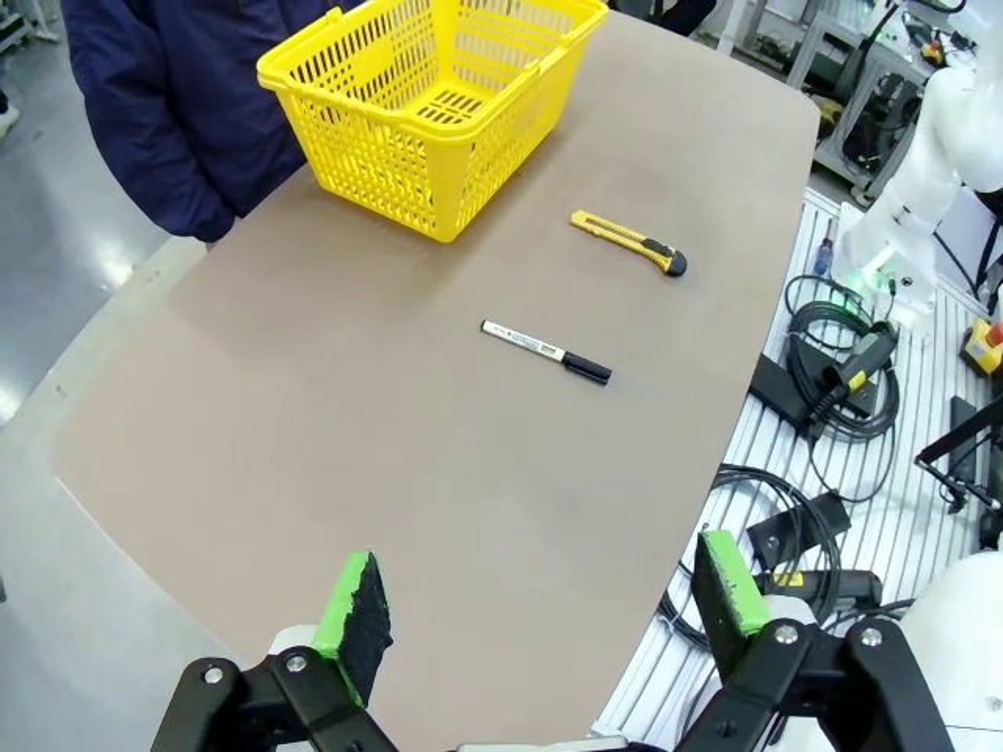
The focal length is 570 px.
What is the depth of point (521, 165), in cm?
68.6
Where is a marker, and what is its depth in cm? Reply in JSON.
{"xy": [546, 351], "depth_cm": 55.4}
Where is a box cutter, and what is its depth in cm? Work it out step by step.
Position in the image: (627, 245)
Opposite edges: (572, 213), (685, 269)
Span in pixels = √((685 - 572)² + (269 - 213)²) = 126 px
Actual span ≈ 14.8 cm
Distance from the camera = focal length · actual span / span in pixels = 570 · 14.8 / 126 = 67.0 cm
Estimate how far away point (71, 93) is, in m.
2.204
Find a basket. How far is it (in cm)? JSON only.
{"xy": [433, 96], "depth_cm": 73.6}
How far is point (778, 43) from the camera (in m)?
2.373
